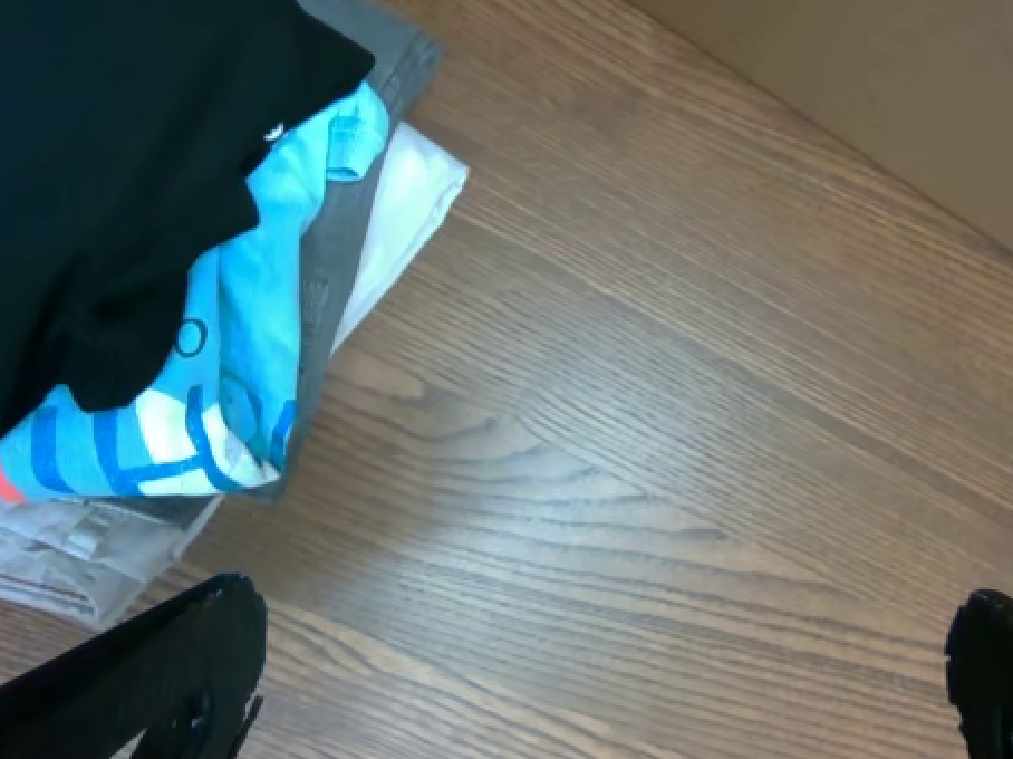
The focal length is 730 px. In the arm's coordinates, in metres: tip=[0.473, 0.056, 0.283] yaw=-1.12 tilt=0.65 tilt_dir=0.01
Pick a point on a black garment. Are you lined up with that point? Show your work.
Black garment: pixel (105, 70)
Going straight down, the gripper lands at: (430, 490)
Offset right in the image ~ -0.114 m
Offset up in the image ~ 0.135 m
Image right, in the arm's axes = (cos(yaw), sin(yaw)) = (cos(-1.12), sin(-1.12)) = (0.436, -0.900)
Image up, in the arm's axes = (-sin(yaw), cos(yaw)) = (0.900, 0.436)
Move = offset right * image right + offset up * image up = -0.114 * (0.436, -0.900) + 0.135 * (0.900, 0.436) = (0.072, 0.161) m
Target = tip + move = (0.473, 0.056) + (0.072, 0.161) = (0.545, 0.217) m
Distance to move = sqrt(0.072**2 + 0.161**2) = 0.176 m
Lined up (within 0.02 m)? 0.176 >= 0.02, so no
